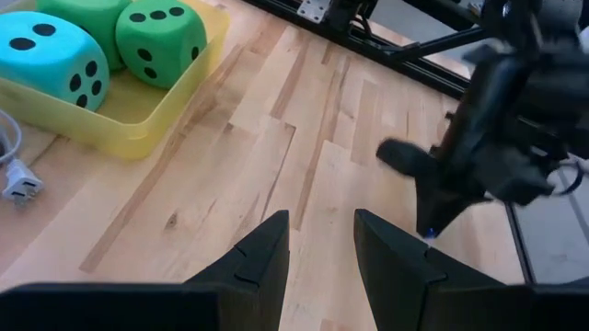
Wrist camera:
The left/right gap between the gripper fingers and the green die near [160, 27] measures 16 centimeters left.
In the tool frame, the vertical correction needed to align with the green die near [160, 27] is 9 centimeters up.
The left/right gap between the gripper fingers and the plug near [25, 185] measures 24 centimeters left.
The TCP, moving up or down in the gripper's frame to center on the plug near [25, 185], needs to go 4 centimeters down.
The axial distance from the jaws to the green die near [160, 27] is 26 centimeters.
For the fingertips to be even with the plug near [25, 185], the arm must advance 14 centimeters.
